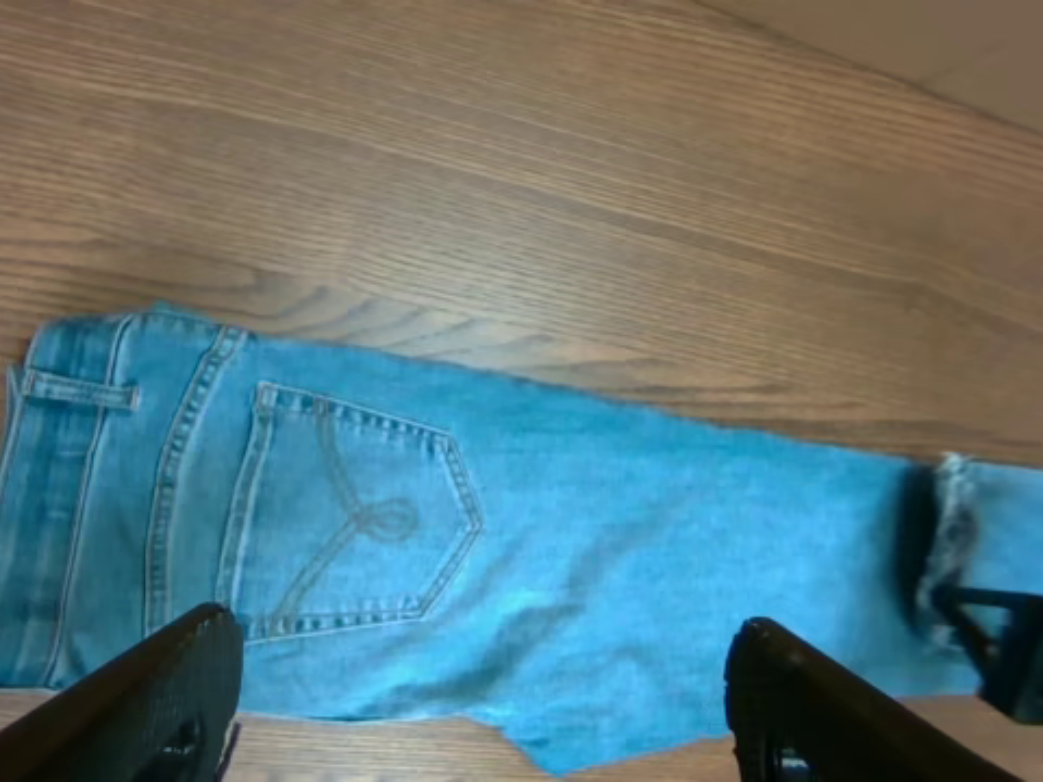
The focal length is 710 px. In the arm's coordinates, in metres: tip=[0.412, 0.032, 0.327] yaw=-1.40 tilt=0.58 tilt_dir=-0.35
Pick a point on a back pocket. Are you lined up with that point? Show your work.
Back pocket: at (353, 511)
Going straight down, the gripper lands at: (309, 468)
Gap right in the image ≈ 0.026 m
Gap up in the image ≈ -0.026 m
Image right, in the arm's axes = (cos(yaw), sin(yaw)) = (cos(-1.40), sin(-1.40)) = (0.170, -0.985)
Image up, in the arm's axes = (-sin(yaw), cos(yaw)) = (0.985, 0.170)
Move = gap right · image right + gap up · image up = 0.026 · (0.170, -0.985) + (-0.026) · (0.985, 0.170) = (-0.021, -0.030) m
Goal = tip + move = (0.412, 0.032) + (-0.021, -0.030) = (0.391, 0.002) m
Length of the move = √((-0.021)² + (-0.030)²) = 0.037 m
Lined up (within 0.02 m)? 0.037 ≥ 0.02, so no
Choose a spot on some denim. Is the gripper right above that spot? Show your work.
Denim: at (494, 546)
Going straight down, the gripper lands at: (309, 468)
Gap right in the image ≈ 0.114 m
Gap up in the image ≈ -0.049 m
Image right, in the arm's axes = (cos(yaw), sin(yaw)) = (cos(-1.40), sin(-1.40)) = (0.170, -0.985)
Image up, in the arm's axes = (-sin(yaw), cos(yaw)) = (0.985, 0.170)
Move = gap right · image right + gap up · image up = 0.114 · (0.170, -0.985) + (-0.049) · (0.985, 0.170) = (-0.029, -0.121) m
Goal = tip + move = (0.412, 0.032) + (-0.029, -0.121) = (0.383, -0.089) m
Length of the move = √((-0.029)² + (-0.121)²) = 0.124 m
Lined up (within 0.02 m)? 0.124 ≥ 0.02, so no
